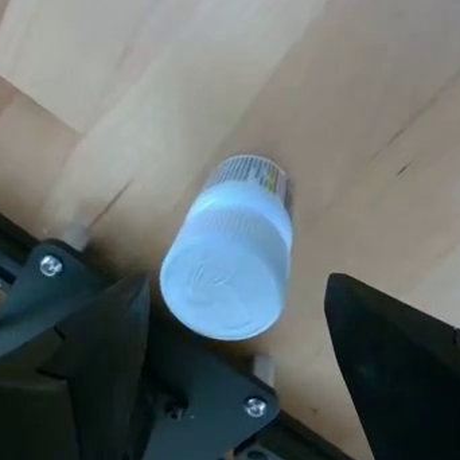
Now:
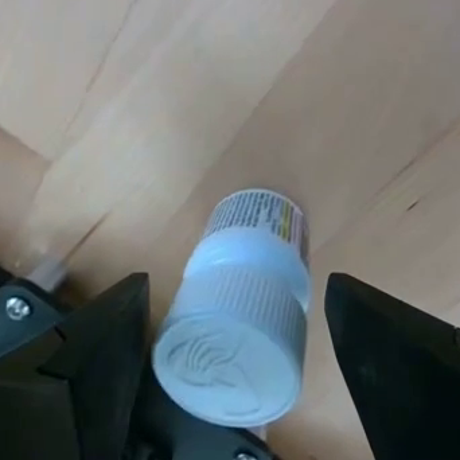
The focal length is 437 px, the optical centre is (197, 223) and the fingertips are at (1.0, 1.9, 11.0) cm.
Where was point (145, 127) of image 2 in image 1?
[162, 108]
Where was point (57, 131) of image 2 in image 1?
[86, 108]
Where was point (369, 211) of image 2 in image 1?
[360, 177]
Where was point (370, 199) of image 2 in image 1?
[361, 167]
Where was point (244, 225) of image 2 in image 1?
[236, 179]
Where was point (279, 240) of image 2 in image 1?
[265, 191]
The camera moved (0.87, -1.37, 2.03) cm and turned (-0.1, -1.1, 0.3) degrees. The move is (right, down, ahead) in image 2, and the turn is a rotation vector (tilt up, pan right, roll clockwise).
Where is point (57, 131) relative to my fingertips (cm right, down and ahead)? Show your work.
Match in image 1: (86, 108)
Lens distortion: small
Corrected for the turn = (86, 108) rotated by (0.1, 1.1, -0.3) degrees = (94, 108)
Disparity in x = 94 - 57 = 37 px
Pixels from centre = 94 - 197 = -103 px
Depth = (focal length × move right - pixels from centre × move ahead) / disparity = (437 × 0.87 - (-103) × 2.03) / 37 = (380.19 - (-209.09)) / 37 = 589.28 / 37 = 15.9 cm
Right of the camera = (x - centre x) × depth / focal length = (57 - 197) × 15.9 / 437 = -5.1 cm
Down from the camera = (y - centre y) × depth / focal length = (131 - 223) × 15.9 / 437 = -3.3 cm
Offset = (right, down, depth) - fingertips = (-5.1, -3.3, 15.9) - (1.0, 1.9, 11.0) = (-6.1, -5.2, 4.9) cm
Between the fingers? no
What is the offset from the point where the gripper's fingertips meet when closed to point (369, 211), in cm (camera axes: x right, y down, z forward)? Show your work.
Match in image 1: (360, 177)
Lens distortion: small
Corrected for the turn = (360, 177) rotated by (0.1, 1.1, -0.3) degrees = (369, 175)
Disparity in y = 175 - 211 = -36 px
Pixels from centre = 175 - 223 = -48 px
Depth = (focal length × move down - pixels from centre × move ahead) / disparity = (437 × (-1.37) - (-48) × 2.03) / (-36) = (-598.69 - (-97.44)) / (-36) = -501.25 / (-36) = 13.9 cm
Right of the camera = (x - centre x) × depth / focal length = (369 - 197) × 13.9 / 437 = 5.5 cm
Down from the camera = (y - centre y) × depth / focal length = (211 - 223) × 13.9 / 437 = -0.4 cm
Offset = (right, down, depth) - fingertips = (5.5, -0.4, 13.9) - (1.0, 1.9, 11.0) = (4.5, -2.3, 2.9) cm
Between the fingers? no
